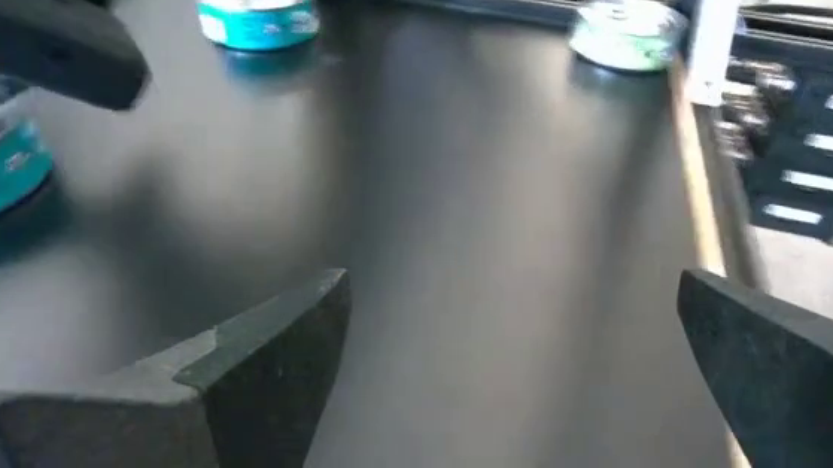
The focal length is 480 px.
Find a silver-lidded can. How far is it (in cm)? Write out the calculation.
Position in the image: (626, 35)
Endpoints: (575, 20), (676, 45)
Apparent size = sqrt((676 - 575)^2 + (45 - 20)^2) = 104 px
Physical size ≈ 8.4 cm
Depth = focal length * physical size / apparent size = 480 * 8.4 / 104 = 38.8 cm
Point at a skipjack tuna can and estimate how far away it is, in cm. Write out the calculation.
Position in the image: (255, 11)
Endpoints: (199, 22), (313, 5)
Apparent size = sqrt((313 - 199)^2 + (22 - 5)^2) = 115 px
Physical size ≈ 8.7 cm
Depth = focal length * physical size / apparent size = 480 * 8.7 / 115 = 36.3 cm
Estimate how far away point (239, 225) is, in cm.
22.9
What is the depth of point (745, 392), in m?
0.08
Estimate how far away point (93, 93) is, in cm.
17.2
